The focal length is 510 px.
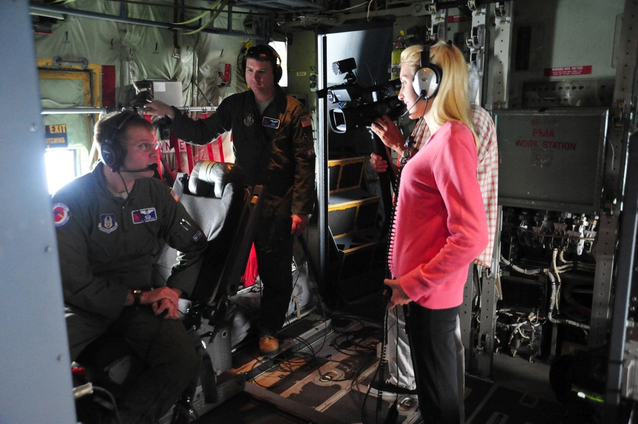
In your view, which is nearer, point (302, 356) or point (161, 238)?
point (161, 238)

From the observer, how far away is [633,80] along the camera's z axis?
2.59m

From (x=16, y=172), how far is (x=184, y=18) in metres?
3.44

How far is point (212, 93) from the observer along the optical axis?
14.0ft

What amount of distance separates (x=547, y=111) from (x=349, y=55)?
2.37 metres

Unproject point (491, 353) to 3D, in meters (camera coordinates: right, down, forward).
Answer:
(1.07, 0.87, 3.16)

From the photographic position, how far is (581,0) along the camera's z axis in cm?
279

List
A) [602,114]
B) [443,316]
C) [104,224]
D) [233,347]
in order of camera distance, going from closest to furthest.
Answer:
[443,316] < [104,224] < [602,114] < [233,347]

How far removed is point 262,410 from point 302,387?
388 mm

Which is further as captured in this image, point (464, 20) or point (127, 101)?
point (127, 101)

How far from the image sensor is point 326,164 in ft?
13.7

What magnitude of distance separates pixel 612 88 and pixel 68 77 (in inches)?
128

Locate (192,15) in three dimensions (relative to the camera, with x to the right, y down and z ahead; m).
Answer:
(-0.99, -1.54, 4.02)

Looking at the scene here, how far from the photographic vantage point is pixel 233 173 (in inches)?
103

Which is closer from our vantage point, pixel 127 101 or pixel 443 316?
pixel 443 316

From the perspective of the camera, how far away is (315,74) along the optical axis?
439 centimetres

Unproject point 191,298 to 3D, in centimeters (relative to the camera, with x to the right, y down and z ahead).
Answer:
(-62, 42, 250)

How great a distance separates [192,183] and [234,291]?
0.67 m

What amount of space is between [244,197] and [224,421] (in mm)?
1201

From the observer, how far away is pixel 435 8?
3.04 meters

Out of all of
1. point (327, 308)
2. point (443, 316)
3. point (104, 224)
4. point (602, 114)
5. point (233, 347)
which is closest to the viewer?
point (443, 316)

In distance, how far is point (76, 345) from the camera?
2.12 meters

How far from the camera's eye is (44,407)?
97 cm
